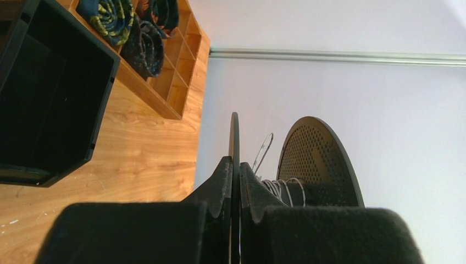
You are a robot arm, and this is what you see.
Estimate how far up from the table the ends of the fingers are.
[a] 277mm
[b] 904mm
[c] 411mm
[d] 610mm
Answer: [a] 277mm
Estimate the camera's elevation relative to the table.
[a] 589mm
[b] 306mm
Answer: [b] 306mm
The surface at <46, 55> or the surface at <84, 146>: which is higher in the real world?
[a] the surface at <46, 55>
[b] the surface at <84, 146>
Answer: [b] the surface at <84, 146>
